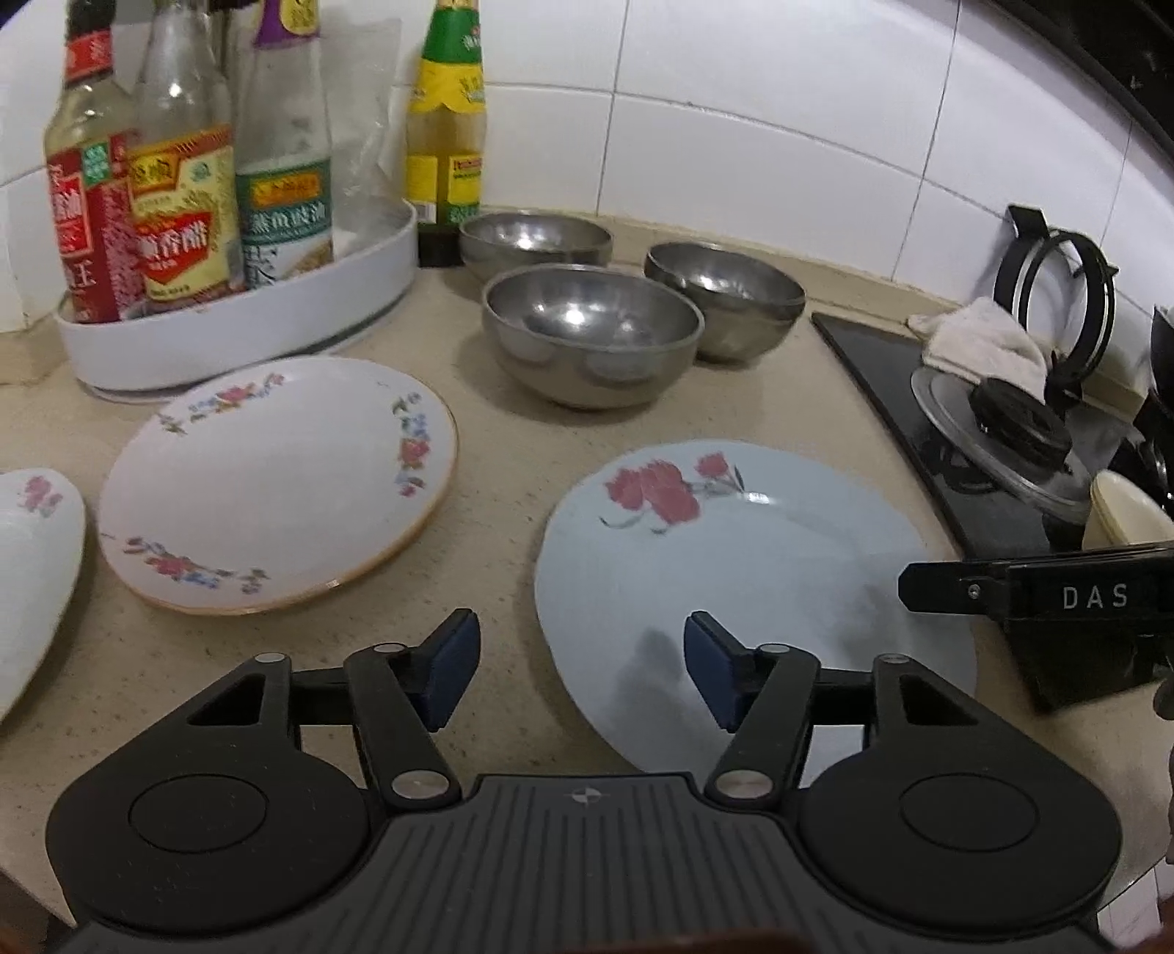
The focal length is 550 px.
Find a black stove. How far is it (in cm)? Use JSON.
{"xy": [992, 525], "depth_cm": 25.0}
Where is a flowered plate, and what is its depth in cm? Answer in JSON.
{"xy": [764, 538], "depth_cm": 21.7}
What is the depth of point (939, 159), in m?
0.397
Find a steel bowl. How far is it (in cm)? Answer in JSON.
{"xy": [569, 310], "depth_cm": 30.2}
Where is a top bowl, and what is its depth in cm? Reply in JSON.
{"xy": [486, 256], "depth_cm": 34.3}
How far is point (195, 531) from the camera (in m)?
0.180
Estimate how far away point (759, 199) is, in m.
0.456
